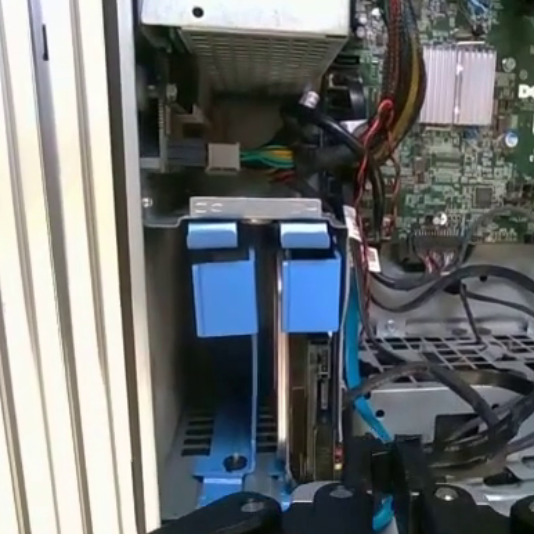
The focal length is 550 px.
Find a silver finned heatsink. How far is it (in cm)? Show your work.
Pixel: (459, 91)
Endpoints: (455, 125), (460, 46)
Apparent span = sqrt((460 - 455)**2 + (125 - 46)**2) = 79 px
Physical span ~ 4.3 cm
Depth = focal length * physical span / apparent span = 550 * 4.3 / 79 = 29.9 cm
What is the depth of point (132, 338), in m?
0.178
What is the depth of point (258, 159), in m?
0.245
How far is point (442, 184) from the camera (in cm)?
33.2
